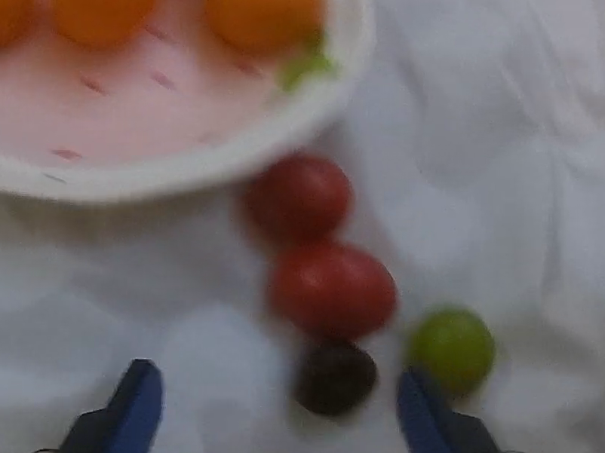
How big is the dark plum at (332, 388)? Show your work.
True span ≈ 2.5 cm
Endpoints: (324, 418), (346, 341)
Apparent span = √((346 - 324)² + (418 - 341)²) = 80 px
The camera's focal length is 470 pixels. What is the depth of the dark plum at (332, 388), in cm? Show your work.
Depth = focal length · true span / apparent span = 470 · 2.5 / 80 = 14.7 cm
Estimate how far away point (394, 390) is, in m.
0.152
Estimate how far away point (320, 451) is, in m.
0.140
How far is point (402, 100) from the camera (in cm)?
18.5
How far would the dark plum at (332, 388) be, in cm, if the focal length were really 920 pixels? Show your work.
Depth = focal length · true span / apparent span = 920 · 2.5 / 80 = 28.8 cm
